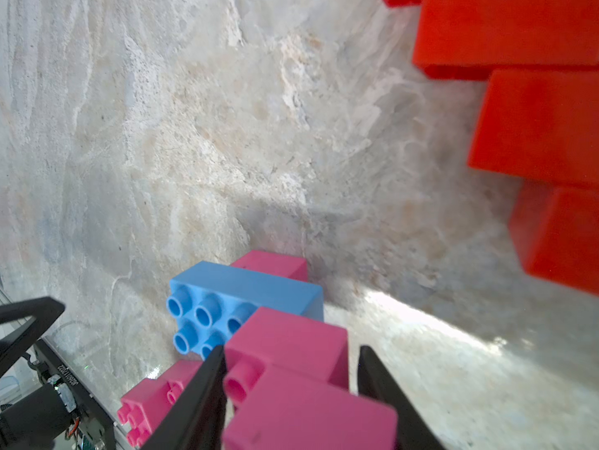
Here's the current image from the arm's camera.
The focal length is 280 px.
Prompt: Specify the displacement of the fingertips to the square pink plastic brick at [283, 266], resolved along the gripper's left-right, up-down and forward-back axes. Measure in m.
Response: 0.008 to the left, 0.007 up, 0.038 forward

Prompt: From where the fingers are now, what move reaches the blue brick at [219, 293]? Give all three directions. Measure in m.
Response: 0.031 to the left, 0.010 up, 0.019 forward

